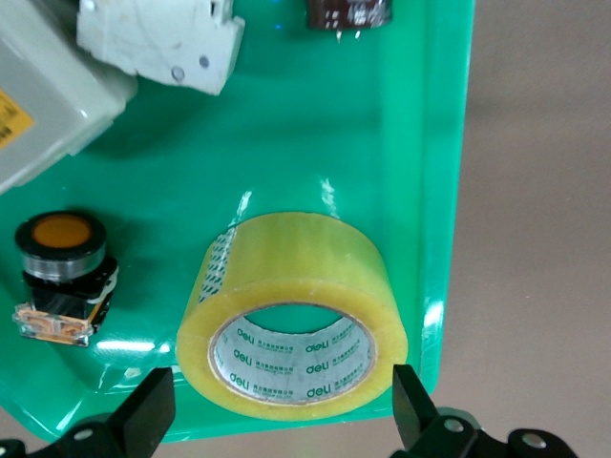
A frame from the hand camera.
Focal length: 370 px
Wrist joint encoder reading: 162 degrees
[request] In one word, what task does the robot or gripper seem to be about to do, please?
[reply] Grasping
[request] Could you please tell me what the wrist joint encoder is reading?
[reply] The wrist joint encoder reads 162 degrees.
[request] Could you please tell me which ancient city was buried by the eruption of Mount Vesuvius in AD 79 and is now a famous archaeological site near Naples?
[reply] The city was Pompeii.
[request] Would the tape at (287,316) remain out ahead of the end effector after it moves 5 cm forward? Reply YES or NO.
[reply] YES.
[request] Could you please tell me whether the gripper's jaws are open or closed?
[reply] Open, with a wide gap
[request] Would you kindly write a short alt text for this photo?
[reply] Packing tape and electrical parts on a green tray
